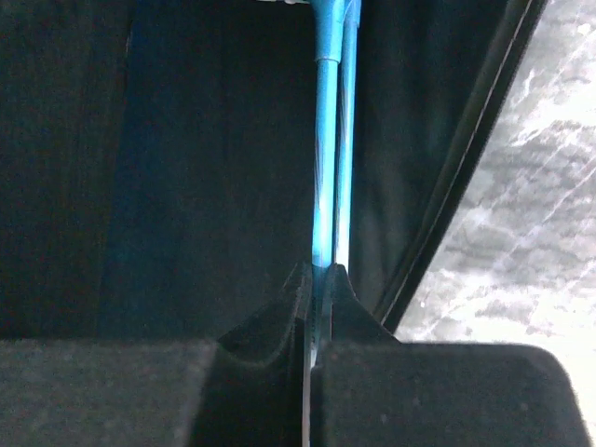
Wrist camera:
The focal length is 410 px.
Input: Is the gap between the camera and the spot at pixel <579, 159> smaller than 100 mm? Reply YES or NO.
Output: NO
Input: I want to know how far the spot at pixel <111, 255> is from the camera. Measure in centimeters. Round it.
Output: 28
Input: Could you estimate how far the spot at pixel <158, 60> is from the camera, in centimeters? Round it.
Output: 25
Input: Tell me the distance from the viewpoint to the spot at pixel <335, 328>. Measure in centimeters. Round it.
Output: 9
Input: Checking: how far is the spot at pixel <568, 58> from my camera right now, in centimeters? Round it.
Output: 18
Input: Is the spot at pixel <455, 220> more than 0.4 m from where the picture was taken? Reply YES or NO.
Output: NO
